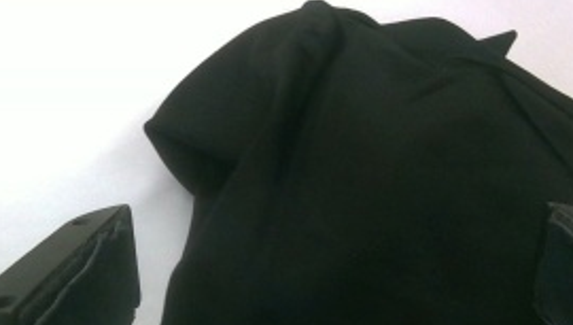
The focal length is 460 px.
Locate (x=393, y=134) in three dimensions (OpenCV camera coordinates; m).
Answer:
(0.040, -0.010, 0.172)

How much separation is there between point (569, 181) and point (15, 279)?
19.4cm

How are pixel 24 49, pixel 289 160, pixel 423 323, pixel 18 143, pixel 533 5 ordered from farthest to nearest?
pixel 533 5, pixel 24 49, pixel 18 143, pixel 289 160, pixel 423 323

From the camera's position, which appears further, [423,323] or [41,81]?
[41,81]

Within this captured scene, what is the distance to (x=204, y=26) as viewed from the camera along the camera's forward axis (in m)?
0.278

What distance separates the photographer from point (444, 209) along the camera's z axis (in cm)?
16.2

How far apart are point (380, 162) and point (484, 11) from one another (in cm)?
21.4

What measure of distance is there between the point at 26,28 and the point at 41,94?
0.181 feet

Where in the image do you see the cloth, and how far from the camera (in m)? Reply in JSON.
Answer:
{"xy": [370, 238], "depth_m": 0.157}

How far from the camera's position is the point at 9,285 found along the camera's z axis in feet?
0.211

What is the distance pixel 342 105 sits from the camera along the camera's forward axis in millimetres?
181

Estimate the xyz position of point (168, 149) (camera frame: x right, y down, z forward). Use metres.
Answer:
(-0.048, -0.005, 0.188)

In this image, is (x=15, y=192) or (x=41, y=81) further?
(x=41, y=81)

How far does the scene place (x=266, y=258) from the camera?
0.155 metres

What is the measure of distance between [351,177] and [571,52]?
0.230 meters

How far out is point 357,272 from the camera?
0.492 feet

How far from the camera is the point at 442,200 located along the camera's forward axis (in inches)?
6.42

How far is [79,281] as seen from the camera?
71 mm
